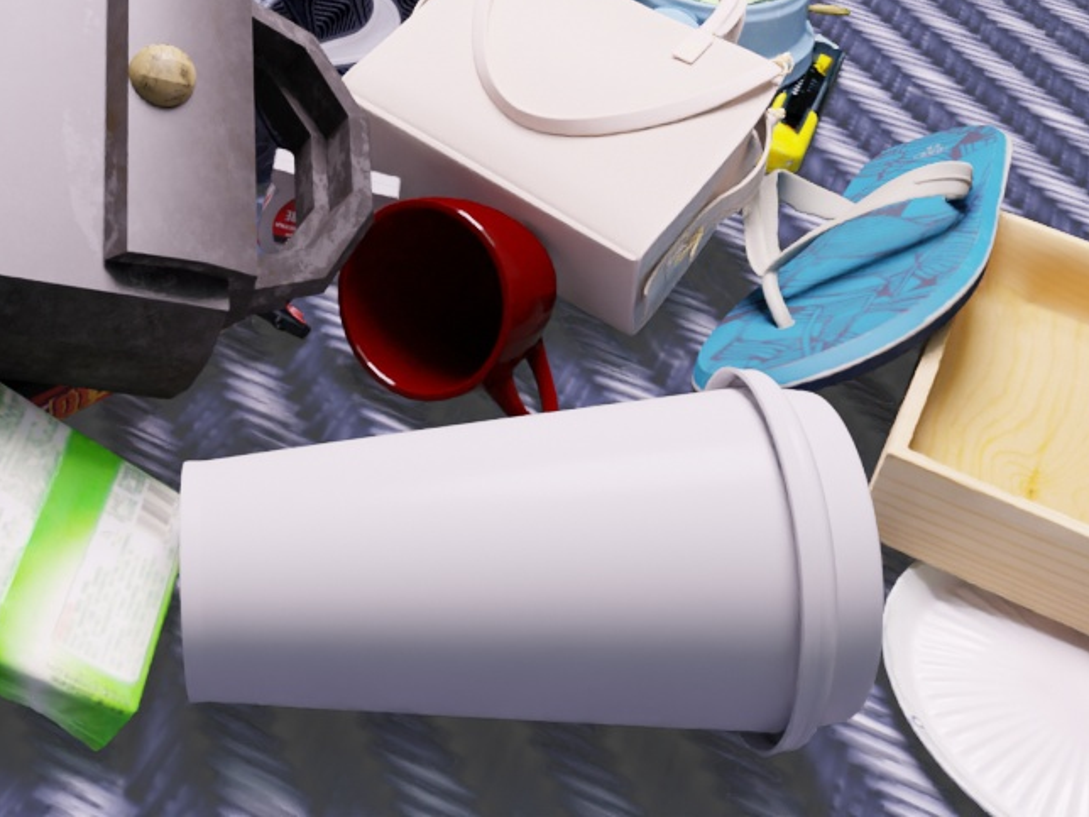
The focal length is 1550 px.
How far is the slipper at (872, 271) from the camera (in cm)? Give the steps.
Opposite edges: (697, 388), (960, 127)
Real span across the line of sight ≈ 18.0 cm
Span in the image = √((960 − 697)² + (388 − 127)²) = 371 px
Distance = focal length × real span ÷ span in the image = 1550 × 18.0 ÷ 371 = 75.2 cm
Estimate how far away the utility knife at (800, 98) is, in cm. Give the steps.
Opposite edges: (826, 39), (773, 170)
Real span across the line of sight ≈ 8.5 cm
Span in the image = √((826 − 773)² + (170 − 39)²) = 141 px
Distance = focal length × real span ÷ span in the image = 1550 × 8.5 ÷ 141 = 93.4 cm
